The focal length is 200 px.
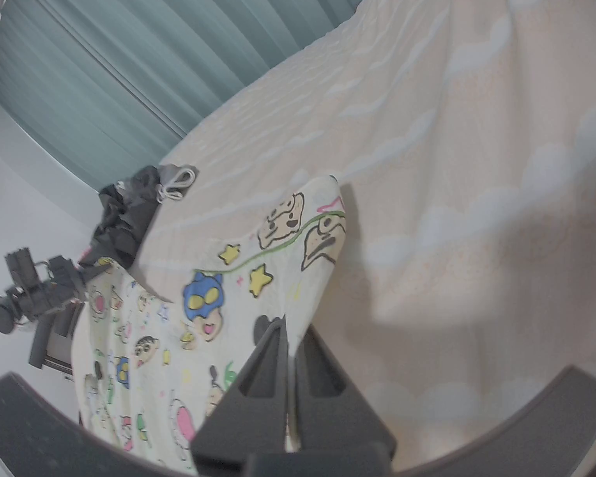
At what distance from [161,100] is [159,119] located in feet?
0.496

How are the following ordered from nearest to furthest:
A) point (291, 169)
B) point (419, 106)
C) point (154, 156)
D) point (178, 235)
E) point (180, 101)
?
1. point (419, 106)
2. point (291, 169)
3. point (178, 235)
4. point (180, 101)
5. point (154, 156)

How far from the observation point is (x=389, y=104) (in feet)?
0.454

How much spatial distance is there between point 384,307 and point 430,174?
6.7 centimetres

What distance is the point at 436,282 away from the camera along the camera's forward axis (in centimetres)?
7.5

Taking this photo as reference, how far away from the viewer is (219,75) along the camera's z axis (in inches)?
36.54

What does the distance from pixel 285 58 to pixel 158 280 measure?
1234 millimetres

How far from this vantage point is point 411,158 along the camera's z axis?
0.105m

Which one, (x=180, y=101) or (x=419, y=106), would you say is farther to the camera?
(x=180, y=101)

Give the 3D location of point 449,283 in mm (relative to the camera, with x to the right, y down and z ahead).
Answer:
(62, 20, 71)

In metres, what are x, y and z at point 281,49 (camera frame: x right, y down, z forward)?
(-0.076, -1.032, 0.821)

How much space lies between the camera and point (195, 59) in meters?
0.820

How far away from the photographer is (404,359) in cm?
7.4

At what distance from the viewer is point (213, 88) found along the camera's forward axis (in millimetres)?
993

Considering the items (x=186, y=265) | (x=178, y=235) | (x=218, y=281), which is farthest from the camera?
(x=178, y=235)

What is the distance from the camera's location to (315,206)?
119 millimetres

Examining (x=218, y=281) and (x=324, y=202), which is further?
(x=218, y=281)

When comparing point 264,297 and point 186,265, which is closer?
point 264,297

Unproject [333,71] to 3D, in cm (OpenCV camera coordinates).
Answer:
(6.3, -26.6, 25.8)

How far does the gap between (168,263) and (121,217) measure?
0.323 meters

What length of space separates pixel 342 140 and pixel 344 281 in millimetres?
125

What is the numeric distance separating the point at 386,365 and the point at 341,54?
450mm

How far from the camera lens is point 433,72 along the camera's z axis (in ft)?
0.293
